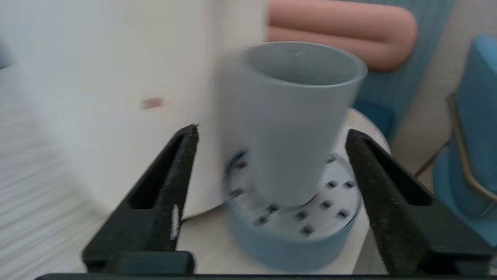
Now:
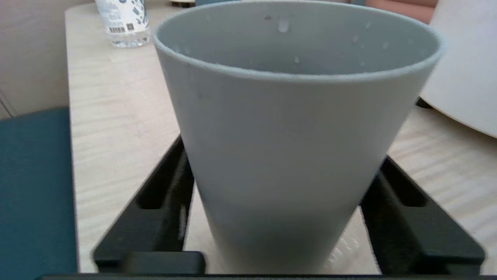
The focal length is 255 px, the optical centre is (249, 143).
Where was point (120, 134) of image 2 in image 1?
out of view
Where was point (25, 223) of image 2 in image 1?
out of view
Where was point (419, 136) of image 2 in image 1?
[72, 224]
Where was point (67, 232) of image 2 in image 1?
out of view
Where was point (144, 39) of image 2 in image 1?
out of view
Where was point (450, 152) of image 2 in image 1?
[83, 237]
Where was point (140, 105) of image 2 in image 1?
out of view
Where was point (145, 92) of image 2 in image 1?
out of view
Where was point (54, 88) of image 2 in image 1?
out of view
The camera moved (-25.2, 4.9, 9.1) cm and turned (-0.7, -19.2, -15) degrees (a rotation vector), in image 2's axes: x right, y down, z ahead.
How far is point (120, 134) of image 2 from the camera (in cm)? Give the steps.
In image 1: out of view, so can't triangulate
Depth ≈ 22.3 cm
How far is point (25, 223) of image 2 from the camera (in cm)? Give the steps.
In image 1: out of view, so can't triangulate
Depth ≈ 47.8 cm
